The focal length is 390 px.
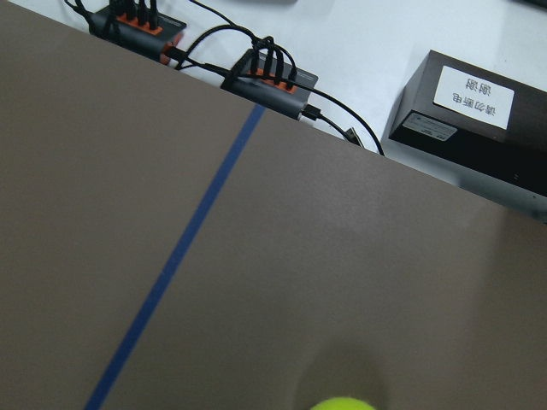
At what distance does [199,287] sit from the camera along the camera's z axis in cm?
30.7

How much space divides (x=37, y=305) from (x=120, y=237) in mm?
77

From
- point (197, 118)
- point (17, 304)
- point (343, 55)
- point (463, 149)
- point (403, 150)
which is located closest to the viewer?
point (17, 304)

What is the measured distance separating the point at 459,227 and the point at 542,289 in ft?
0.270

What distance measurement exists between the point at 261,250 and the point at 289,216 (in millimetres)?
37

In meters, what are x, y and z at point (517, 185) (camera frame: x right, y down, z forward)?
(0.279, -0.020, 0.451)

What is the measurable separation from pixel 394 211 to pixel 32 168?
30.3 centimetres

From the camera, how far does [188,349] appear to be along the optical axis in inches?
11.56

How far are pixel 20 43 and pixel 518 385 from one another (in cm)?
50.8

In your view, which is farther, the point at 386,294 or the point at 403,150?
the point at 403,150

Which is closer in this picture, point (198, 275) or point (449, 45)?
point (198, 275)

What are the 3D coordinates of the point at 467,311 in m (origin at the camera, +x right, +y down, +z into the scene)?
(0.155, 0.086, 0.315)

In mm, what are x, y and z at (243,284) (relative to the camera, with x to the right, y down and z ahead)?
(-24, 64, 309)

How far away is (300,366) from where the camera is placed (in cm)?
29.5

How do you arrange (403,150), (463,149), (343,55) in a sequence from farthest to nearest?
(343,55) → (403,150) → (463,149)

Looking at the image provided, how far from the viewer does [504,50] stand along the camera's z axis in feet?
1.682

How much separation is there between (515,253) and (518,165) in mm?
134

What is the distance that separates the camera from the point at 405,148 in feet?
1.516

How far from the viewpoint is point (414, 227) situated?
0.332 meters

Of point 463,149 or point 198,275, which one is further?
point 463,149

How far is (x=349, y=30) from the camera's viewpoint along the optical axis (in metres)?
0.505

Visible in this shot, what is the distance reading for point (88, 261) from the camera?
1.006 feet

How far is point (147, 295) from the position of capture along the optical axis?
30.3 centimetres
